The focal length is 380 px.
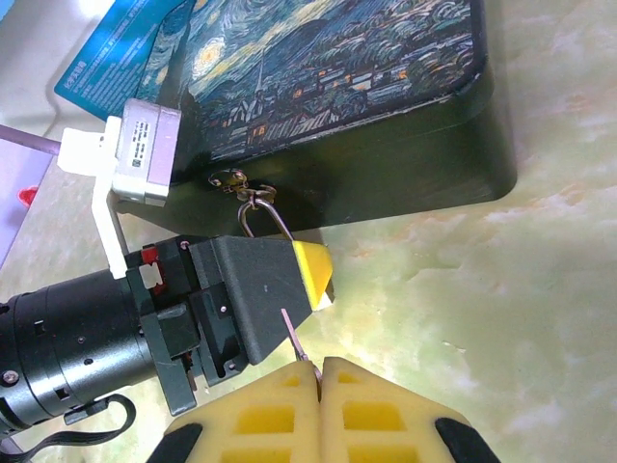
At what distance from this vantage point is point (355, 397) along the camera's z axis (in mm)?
72

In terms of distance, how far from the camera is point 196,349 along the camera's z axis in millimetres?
158

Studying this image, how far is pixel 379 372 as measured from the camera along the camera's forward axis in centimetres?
18.9

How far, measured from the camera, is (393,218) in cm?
21.6

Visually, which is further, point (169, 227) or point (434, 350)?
point (169, 227)

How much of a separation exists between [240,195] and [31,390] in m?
0.122

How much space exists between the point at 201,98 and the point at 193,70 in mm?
34

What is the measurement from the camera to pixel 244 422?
7.1cm

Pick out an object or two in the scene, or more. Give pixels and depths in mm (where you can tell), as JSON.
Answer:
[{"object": "key", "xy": [295, 340]}, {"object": "latch", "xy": [232, 179], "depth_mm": 187}, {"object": "painted box", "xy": [386, 96], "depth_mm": 136}]

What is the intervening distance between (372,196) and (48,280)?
1.502 ft

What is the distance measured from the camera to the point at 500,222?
0.182 m

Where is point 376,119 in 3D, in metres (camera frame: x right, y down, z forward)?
(0.024, -0.041, 0.136)

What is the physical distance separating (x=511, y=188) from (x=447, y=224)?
34 mm

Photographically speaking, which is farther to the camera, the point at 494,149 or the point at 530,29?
the point at 530,29

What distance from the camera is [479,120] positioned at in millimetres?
134

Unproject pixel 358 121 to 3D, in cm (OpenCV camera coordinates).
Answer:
(1.8, -4.1, 14.0)

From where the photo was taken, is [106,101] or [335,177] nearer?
[335,177]

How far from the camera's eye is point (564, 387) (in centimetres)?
14.5
